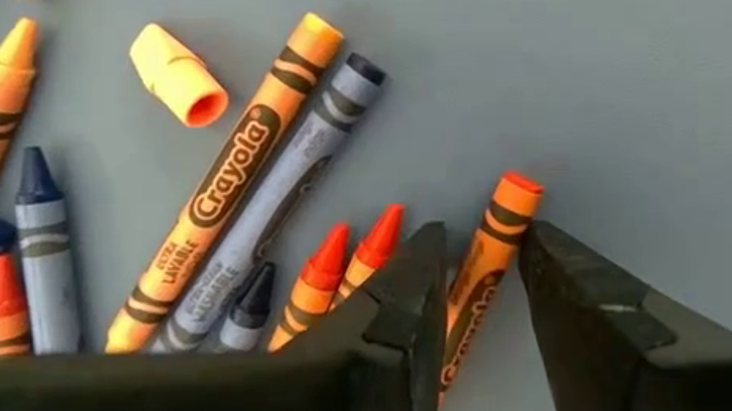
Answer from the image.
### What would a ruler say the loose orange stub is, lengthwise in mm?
22

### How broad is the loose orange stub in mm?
11

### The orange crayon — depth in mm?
102

